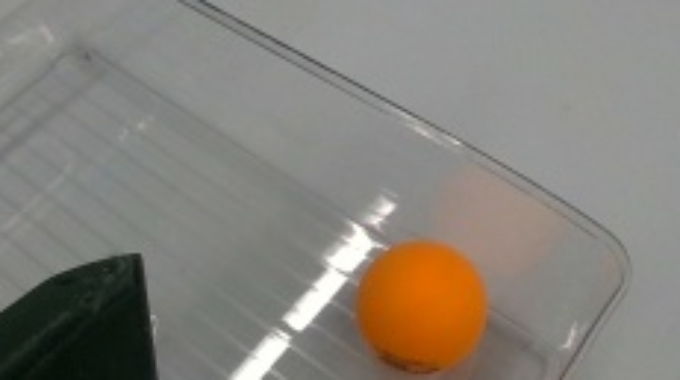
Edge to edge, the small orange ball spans 37 mm.
